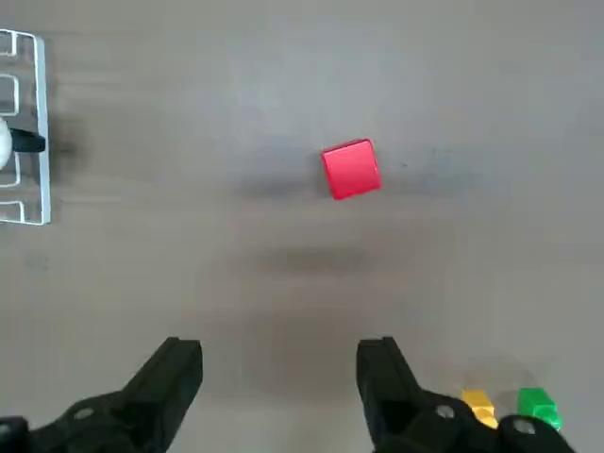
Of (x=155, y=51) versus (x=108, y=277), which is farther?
(x=108, y=277)

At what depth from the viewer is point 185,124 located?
1.466 ft

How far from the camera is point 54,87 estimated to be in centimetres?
43.9

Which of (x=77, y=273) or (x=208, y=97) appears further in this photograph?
(x=77, y=273)

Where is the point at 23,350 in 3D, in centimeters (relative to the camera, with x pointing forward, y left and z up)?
(52.0, 40.5, -17.3)

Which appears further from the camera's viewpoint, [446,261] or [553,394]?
[553,394]

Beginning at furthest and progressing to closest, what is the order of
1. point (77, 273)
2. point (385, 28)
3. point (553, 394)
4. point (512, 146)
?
1. point (553, 394)
2. point (77, 273)
3. point (512, 146)
4. point (385, 28)

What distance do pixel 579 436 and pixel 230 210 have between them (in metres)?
0.621

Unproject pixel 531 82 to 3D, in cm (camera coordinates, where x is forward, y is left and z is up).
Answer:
(43.3, -27.2, 17.7)

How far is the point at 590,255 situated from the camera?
0.484m

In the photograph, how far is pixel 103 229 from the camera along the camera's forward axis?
47.9cm

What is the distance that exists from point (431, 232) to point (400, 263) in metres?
0.057

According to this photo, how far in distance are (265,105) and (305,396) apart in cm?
41.2

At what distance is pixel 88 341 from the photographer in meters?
0.517

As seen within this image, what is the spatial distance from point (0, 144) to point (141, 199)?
153mm

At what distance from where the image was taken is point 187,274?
1.616 feet

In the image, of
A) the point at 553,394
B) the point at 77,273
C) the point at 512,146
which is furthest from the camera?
the point at 553,394

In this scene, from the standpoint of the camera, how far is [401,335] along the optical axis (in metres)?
0.513

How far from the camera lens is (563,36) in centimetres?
42.2

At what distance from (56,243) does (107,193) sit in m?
0.102

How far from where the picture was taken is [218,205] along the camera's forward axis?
0.470 m

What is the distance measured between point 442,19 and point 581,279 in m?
0.388

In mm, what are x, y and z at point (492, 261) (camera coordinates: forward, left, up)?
(487, -251, -42)
